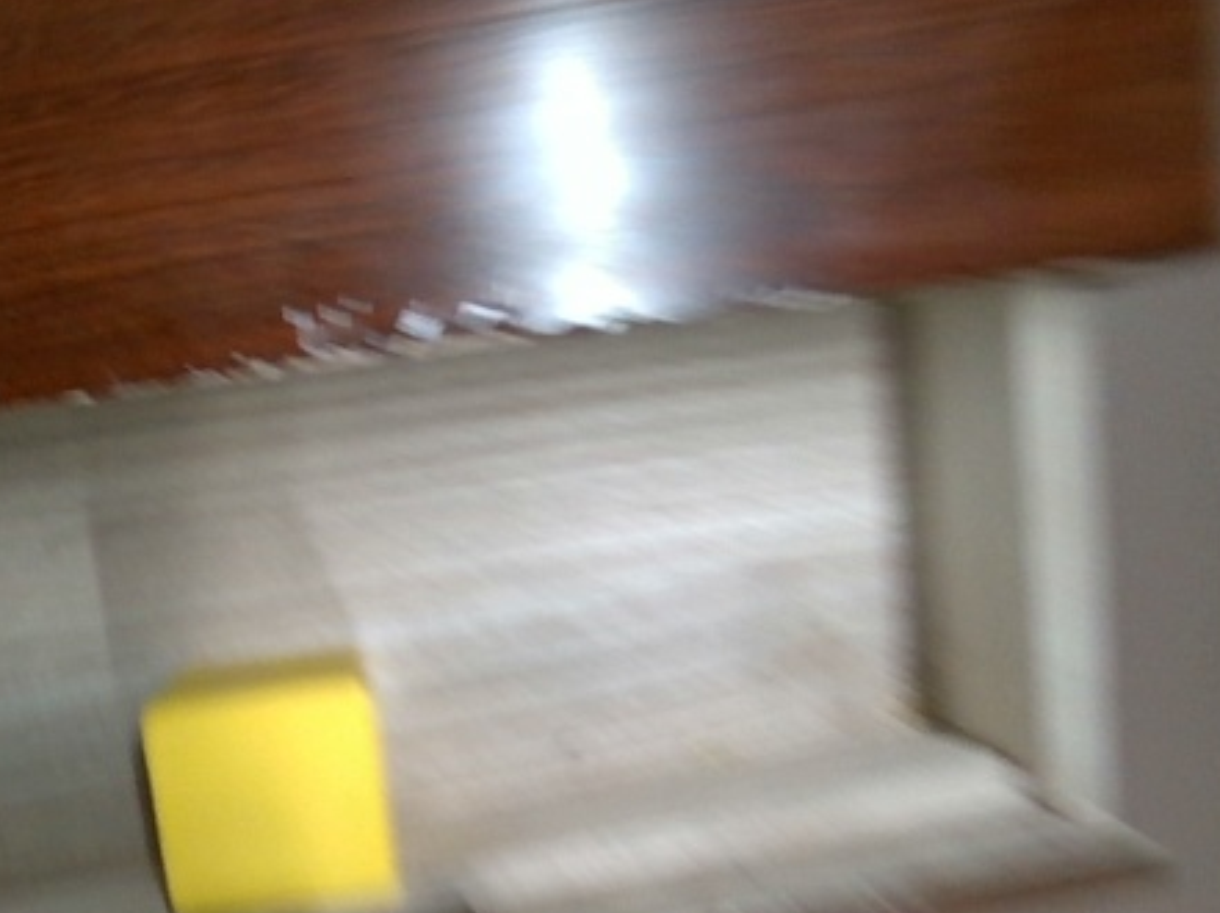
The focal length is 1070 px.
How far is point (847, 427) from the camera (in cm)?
28.5
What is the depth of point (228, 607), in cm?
27.4
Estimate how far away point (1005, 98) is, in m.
0.192
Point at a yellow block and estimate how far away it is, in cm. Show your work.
Pixel: (266, 767)
Edges: (156, 809), (383, 772)
Size in pixels = sqrt((383 - 156)^2 + (809 - 772)^2) = 230 px
Real size: about 5.1 cm
Distance = focal length * real size / size in pixels = 1070 * 5.1 / 230 = 23.7 cm
